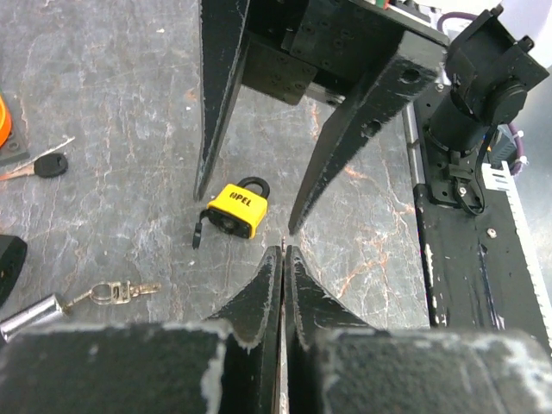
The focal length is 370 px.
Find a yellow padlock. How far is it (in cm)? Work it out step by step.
Location: (235, 210)
Opposite edges: (199, 217), (267, 204)
Size in pixels = √((267 - 199)² + (217 - 204)²) = 69 px
True size ≈ 6.4 cm
Distance from the camera = focal length × true size / size in pixels = 370 × 6.4 / 69 = 34.3 cm
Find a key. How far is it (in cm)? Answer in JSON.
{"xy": [50, 166], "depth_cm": 35.5}
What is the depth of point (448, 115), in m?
0.419
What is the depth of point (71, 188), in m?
0.353
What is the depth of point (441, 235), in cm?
39.7
